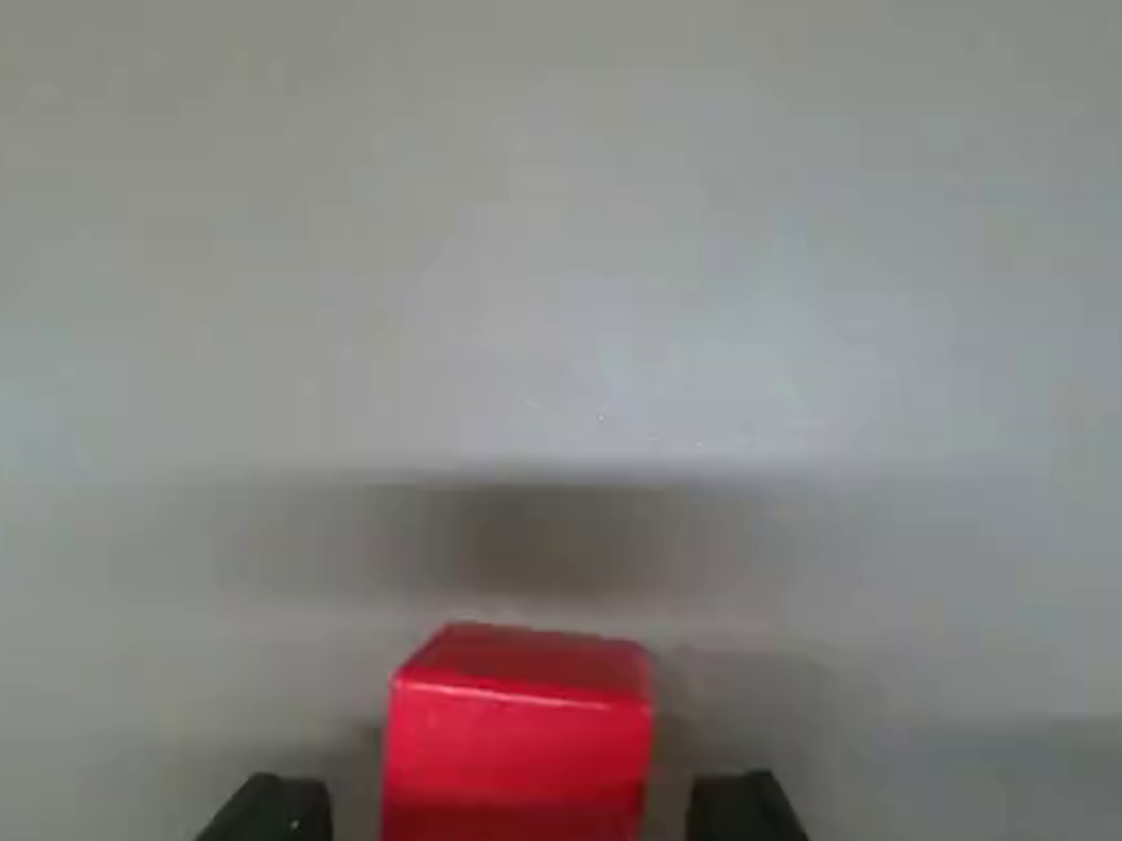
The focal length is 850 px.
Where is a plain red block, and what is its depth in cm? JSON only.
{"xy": [513, 778], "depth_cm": 15.5}
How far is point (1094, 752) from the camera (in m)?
0.197
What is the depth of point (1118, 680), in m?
0.195
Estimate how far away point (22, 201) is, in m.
0.201
